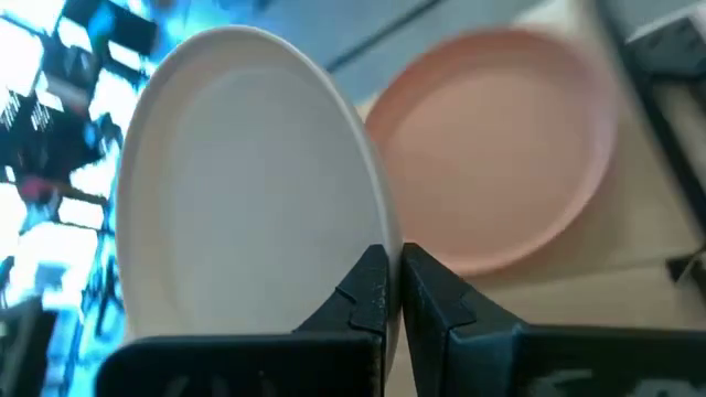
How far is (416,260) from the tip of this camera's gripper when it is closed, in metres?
0.019

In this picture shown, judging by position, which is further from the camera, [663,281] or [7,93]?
[7,93]

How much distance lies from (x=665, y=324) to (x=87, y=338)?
3.775m

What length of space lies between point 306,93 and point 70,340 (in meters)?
3.861

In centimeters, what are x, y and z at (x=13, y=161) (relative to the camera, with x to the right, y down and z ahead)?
(-267.5, -29.9, 275.3)

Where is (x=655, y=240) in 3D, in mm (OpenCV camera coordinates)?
(258, 35, 305)

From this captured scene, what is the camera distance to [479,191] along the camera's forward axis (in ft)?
0.883

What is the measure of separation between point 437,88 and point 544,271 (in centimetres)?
20.8

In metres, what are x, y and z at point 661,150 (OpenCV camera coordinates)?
(0.276, -0.045, 0.321)

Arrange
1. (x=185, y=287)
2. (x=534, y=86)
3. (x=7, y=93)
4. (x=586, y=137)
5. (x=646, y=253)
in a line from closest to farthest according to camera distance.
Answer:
(x=185, y=287) → (x=586, y=137) → (x=534, y=86) → (x=646, y=253) → (x=7, y=93)

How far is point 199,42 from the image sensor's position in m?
0.160

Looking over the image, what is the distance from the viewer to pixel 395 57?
71.03 inches

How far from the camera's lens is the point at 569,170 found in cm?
23.2

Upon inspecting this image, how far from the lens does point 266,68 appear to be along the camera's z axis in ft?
0.504

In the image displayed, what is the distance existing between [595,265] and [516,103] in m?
0.177

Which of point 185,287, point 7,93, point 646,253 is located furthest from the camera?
point 7,93

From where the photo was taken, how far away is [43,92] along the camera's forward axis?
2.897 metres

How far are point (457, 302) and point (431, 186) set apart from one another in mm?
233

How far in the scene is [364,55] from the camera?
77.13 inches

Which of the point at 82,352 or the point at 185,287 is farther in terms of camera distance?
the point at 82,352

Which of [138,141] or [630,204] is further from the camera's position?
[630,204]

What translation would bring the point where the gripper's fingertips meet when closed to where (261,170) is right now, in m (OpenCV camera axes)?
(-0.055, -0.032, 0.056)

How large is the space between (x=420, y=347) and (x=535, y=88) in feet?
0.809

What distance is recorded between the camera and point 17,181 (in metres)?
2.766

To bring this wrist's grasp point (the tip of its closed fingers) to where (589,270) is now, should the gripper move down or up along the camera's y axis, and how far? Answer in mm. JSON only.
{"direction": "down", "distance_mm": 47}

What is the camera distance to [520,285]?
1.183ft

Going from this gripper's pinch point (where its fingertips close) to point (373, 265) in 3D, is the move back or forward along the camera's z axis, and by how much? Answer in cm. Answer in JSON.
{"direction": "back", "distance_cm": 2.2}
